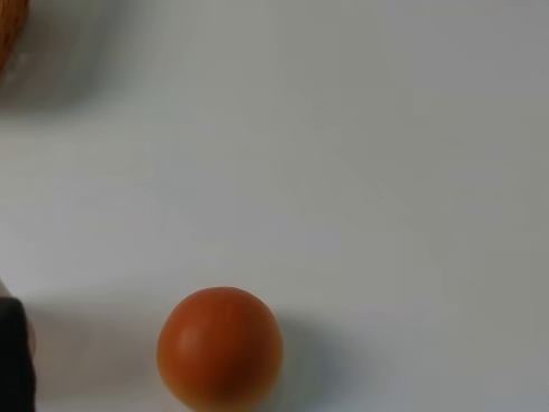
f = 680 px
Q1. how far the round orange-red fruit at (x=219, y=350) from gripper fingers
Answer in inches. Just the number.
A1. 8.8

